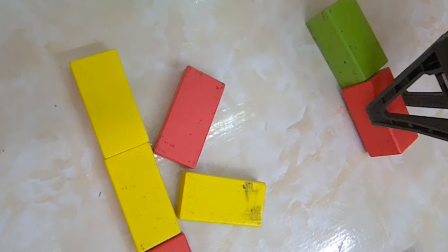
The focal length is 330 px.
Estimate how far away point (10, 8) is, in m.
0.21
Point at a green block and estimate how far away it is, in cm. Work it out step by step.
Location: (339, 29)
Edges: (328, 8), (367, 79)
Apparent size = √((367 − 328)² + (79 − 8)²) = 81 px
Real size ≈ 5.9 cm
Depth = focal length × real size ÷ apparent size = 330 × 5.9 ÷ 81 = 24.0 cm
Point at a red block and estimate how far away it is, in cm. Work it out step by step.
Location: (193, 108)
Edges: (173, 160), (207, 75)
Apparent size = √((207 − 173)² + (160 − 75)²) = 92 px
Real size ≈ 5.9 cm
Depth = focal length × real size ÷ apparent size = 330 × 5.9 ÷ 92 = 21.2 cm
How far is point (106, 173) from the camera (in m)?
0.22
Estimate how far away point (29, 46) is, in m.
0.21
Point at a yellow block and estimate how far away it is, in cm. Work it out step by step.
Location: (104, 88)
Edges: (87, 111), (132, 94)
Apparent size = √((132 − 87)² + (111 − 94)²) = 48 px
Real size ≈ 2.9 cm
Depth = focal length × real size ÷ apparent size = 330 × 2.9 ÷ 48 = 19.9 cm
